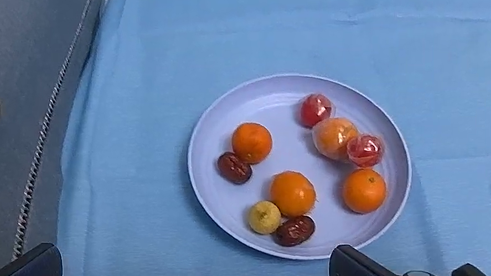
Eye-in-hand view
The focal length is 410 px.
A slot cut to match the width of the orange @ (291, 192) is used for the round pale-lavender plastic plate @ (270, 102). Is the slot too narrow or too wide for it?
Too narrow.
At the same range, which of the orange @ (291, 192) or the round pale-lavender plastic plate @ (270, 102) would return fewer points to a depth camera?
The orange.
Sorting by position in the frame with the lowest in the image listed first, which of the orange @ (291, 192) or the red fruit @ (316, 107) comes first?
The orange.
